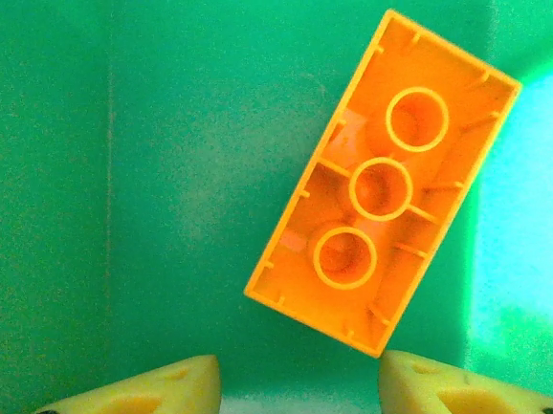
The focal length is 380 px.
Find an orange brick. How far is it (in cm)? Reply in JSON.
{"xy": [386, 244], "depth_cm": 8.8}
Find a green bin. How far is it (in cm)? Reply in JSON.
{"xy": [180, 143], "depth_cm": 9.7}
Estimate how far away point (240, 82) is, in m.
0.097
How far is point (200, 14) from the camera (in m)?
0.095
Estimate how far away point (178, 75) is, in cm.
9.6
